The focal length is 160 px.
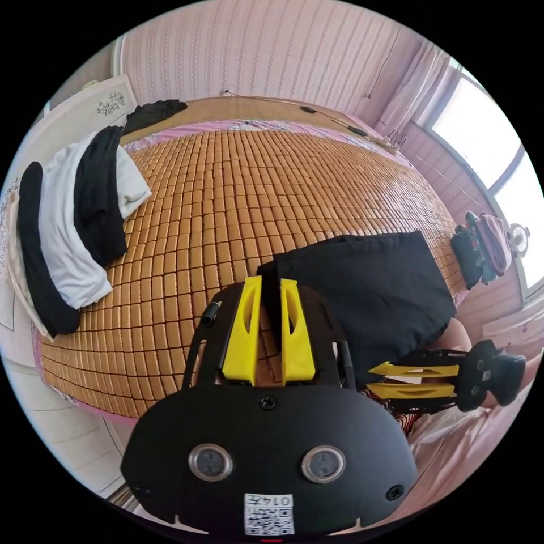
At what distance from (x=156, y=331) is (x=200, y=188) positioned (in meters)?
0.33

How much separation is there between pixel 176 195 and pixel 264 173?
0.796 feet

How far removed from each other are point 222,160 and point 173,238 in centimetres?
30.6

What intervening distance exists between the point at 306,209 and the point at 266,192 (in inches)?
4.21

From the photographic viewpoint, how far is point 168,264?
10.13 inches

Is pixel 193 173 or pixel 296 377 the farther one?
pixel 193 173

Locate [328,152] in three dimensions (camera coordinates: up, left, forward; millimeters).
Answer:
(526, -229, 529)

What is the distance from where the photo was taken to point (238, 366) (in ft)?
0.20

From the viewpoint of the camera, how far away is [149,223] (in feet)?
0.93

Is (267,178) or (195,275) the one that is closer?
(195,275)

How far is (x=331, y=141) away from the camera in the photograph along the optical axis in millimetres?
592

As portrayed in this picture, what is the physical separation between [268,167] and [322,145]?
37.2 centimetres

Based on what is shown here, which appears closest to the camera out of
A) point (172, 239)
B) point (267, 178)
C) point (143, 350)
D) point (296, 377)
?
point (296, 377)

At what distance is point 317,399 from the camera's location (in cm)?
4.6

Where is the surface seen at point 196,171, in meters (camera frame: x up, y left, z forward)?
(0.297, 0.219, 0.361)

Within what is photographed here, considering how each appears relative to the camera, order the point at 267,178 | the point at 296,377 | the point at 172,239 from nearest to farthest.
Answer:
the point at 296,377
the point at 172,239
the point at 267,178

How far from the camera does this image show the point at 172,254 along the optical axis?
265mm

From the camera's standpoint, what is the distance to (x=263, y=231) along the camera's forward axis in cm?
31.7

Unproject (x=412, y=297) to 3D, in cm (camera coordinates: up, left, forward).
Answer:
(-5.3, -34.9, 31.5)

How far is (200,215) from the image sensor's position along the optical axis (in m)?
0.31

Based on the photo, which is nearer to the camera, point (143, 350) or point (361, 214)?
point (143, 350)

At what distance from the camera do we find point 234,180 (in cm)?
36.2

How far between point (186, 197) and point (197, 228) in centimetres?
10.8
